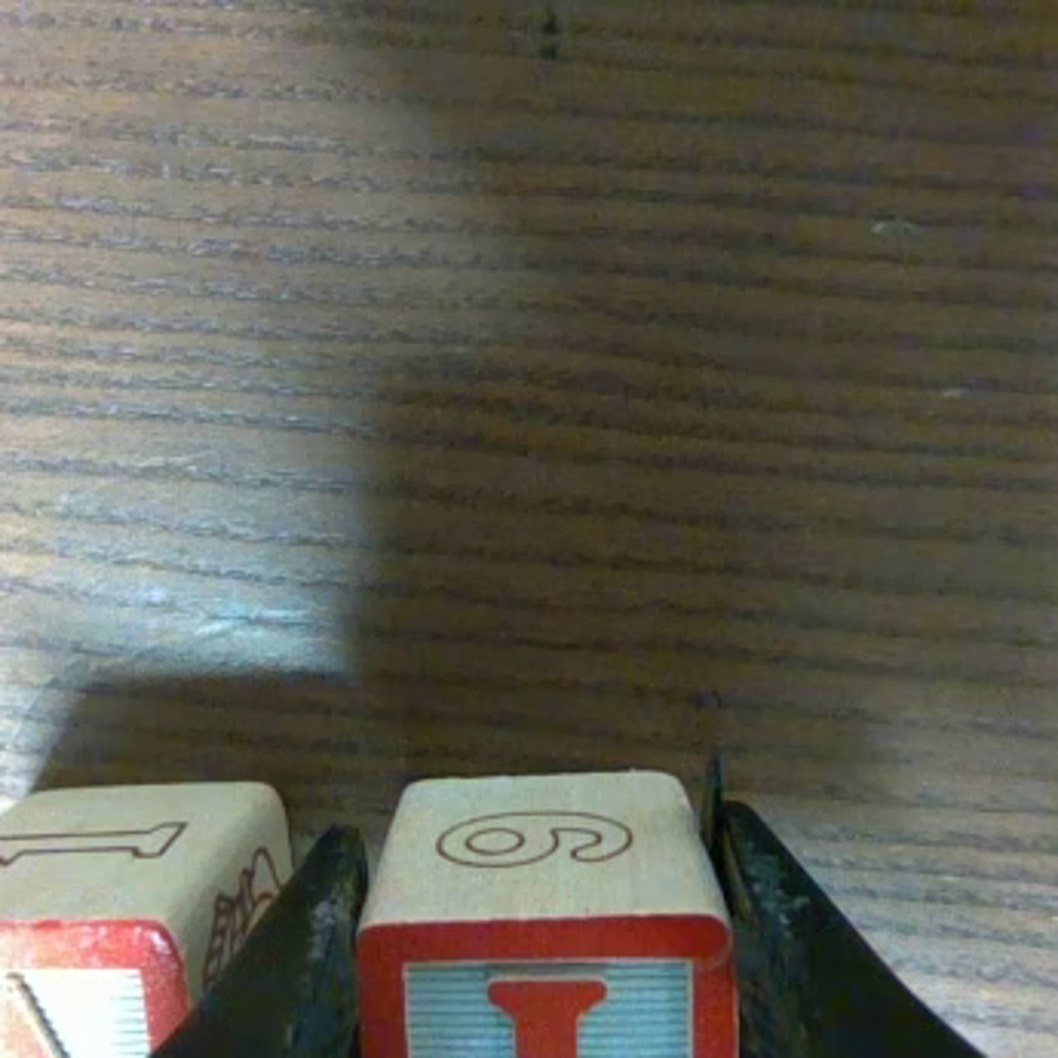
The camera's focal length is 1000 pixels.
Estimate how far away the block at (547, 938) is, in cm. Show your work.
Physical span ≈ 2.8 cm
Edge pixels: (360, 938), (728, 938)
Span in pixels = 728 − 360 = 368 px
Depth = focal length × physical span ÷ span in pixels = 1000 × 2.8 ÷ 368 = 7.6 cm
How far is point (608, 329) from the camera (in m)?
0.10
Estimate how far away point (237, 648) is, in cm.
10.7
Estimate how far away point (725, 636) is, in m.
0.10
